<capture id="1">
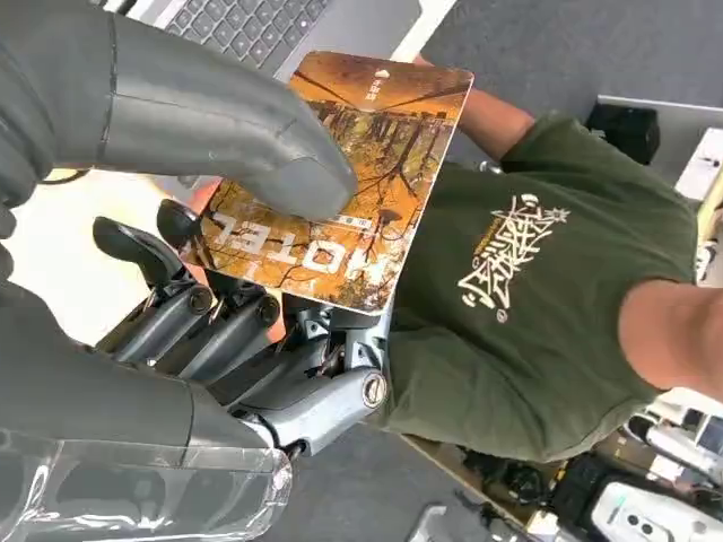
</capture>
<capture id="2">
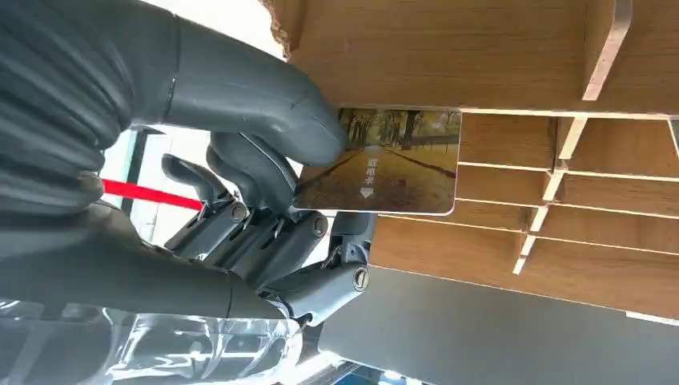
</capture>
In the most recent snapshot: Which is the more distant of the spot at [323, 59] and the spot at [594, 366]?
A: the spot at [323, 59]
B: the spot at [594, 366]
B: the spot at [594, 366]
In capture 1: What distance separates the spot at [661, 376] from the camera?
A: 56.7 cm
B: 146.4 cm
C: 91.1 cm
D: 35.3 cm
A: 56.7 cm
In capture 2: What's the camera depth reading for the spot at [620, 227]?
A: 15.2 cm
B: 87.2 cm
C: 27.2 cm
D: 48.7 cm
A: 15.2 cm
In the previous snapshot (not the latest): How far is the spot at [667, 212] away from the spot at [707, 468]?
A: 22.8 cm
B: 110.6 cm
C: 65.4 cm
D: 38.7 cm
B: 110.6 cm
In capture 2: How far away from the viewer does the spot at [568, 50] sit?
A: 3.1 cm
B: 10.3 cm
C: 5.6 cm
B: 10.3 cm
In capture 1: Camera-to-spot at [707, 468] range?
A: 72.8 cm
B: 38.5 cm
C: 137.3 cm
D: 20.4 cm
C: 137.3 cm
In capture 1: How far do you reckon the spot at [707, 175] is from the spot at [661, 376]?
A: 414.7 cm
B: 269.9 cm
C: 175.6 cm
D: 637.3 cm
C: 175.6 cm
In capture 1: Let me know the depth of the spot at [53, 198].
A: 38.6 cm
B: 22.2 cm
A: 38.6 cm
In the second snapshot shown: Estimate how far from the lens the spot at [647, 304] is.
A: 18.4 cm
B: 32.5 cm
A: 18.4 cm
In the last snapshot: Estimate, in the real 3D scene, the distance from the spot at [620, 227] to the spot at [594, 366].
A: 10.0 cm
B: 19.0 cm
B: 19.0 cm
